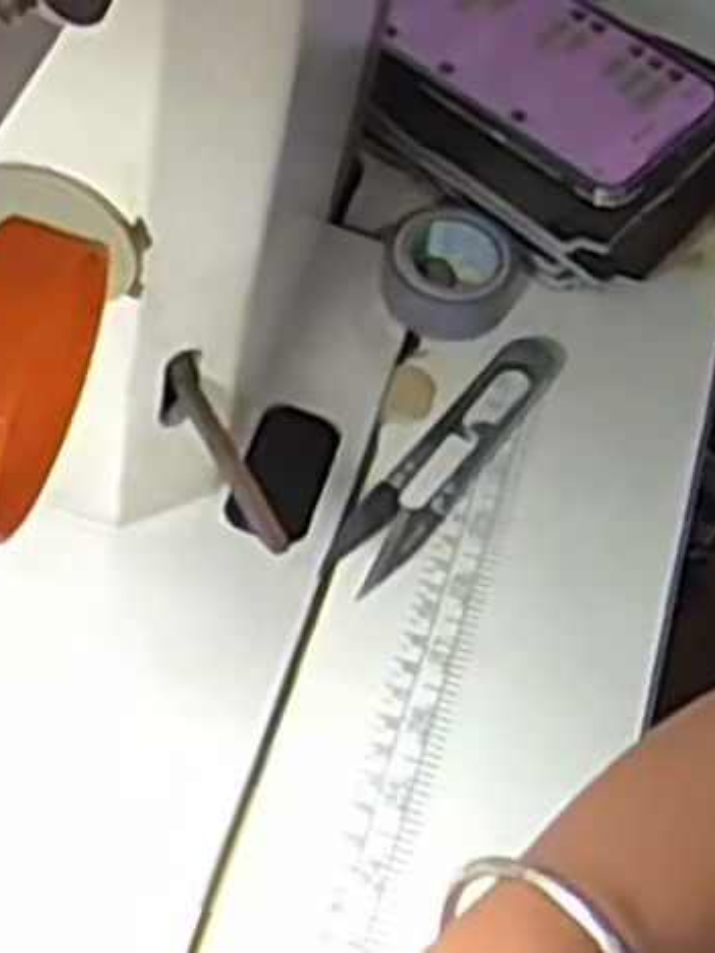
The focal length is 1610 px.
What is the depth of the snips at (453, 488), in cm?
55.5
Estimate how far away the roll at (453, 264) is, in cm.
59.1
